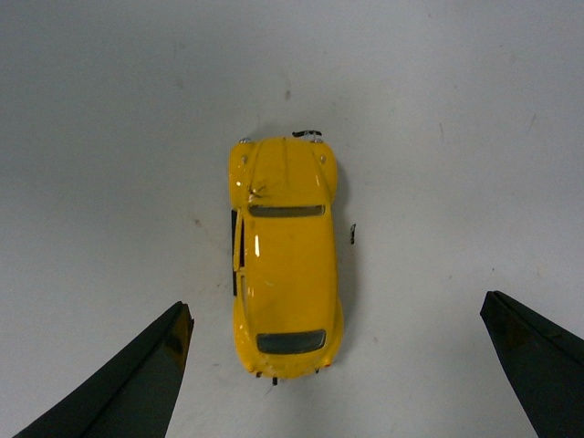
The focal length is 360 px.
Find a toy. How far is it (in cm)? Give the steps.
Position in the image: (283, 178)
Edge pixels: (280, 138), (290, 378)
Span in pixels = √((290 - 280)² + (378 - 138)²) = 240 px
True span ≈ 9.5 cm
Distance from the camera = focal length · true span / span in pixels = 360 · 9.5 / 240 = 14.2 cm
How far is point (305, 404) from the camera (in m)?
0.168
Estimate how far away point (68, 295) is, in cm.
15.6
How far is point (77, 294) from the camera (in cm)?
15.6
